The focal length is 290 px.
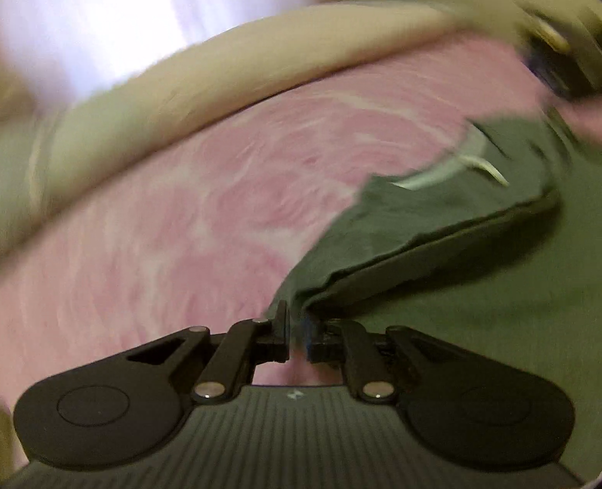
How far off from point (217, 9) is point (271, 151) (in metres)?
1.439

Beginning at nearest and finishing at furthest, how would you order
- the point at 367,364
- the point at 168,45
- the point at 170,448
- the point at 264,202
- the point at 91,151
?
1. the point at 170,448
2. the point at 367,364
3. the point at 264,202
4. the point at 91,151
5. the point at 168,45

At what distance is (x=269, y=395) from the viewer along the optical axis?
6.0 cm

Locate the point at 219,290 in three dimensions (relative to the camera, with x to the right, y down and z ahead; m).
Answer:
(-0.064, 0.036, 0.220)

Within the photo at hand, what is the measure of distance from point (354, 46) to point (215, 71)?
0.982 feet

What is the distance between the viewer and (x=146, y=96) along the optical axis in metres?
0.410

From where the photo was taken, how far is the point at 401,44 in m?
0.563

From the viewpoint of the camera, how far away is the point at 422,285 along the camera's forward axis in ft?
0.597

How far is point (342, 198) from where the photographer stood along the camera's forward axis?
269 mm

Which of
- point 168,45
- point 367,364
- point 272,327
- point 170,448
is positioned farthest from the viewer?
point 168,45

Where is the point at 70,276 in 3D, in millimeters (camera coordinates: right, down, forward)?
(-280, 39, 268)

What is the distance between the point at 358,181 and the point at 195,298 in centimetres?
18.8

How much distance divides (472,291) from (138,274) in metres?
0.285

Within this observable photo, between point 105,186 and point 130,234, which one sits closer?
point 130,234

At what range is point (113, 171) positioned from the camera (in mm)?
398

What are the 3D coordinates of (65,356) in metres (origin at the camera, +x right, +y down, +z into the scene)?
(-0.226, 0.108, 0.193)

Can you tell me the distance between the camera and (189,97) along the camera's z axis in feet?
1.357

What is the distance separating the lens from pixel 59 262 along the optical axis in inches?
11.57

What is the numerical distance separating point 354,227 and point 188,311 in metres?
0.145

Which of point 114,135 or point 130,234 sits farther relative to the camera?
point 114,135

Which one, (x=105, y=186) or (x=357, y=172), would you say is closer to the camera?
(x=357, y=172)

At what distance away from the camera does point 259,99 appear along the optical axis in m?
0.475

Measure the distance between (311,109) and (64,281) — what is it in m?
0.425
